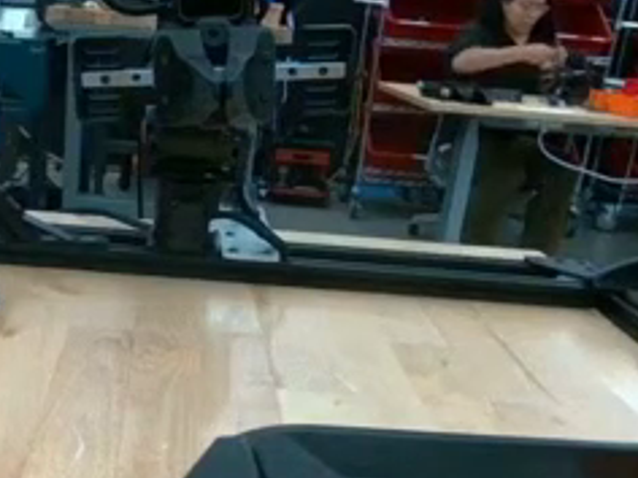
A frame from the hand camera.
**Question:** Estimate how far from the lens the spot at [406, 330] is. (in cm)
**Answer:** 68.9

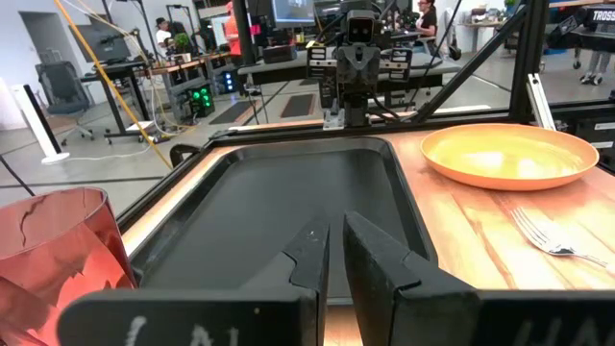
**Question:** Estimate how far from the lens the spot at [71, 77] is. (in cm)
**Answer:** 502.5

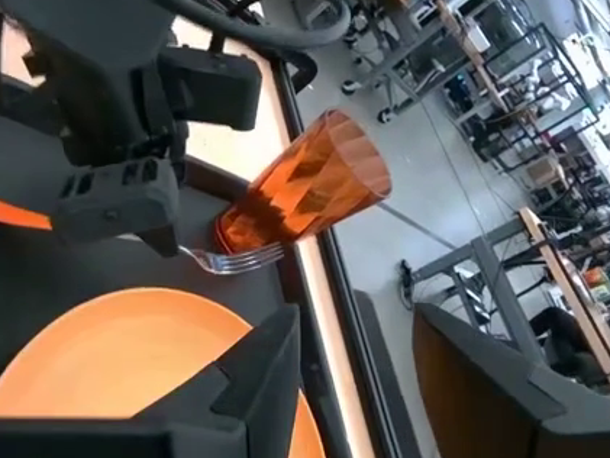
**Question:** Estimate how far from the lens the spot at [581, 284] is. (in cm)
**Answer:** 239.7

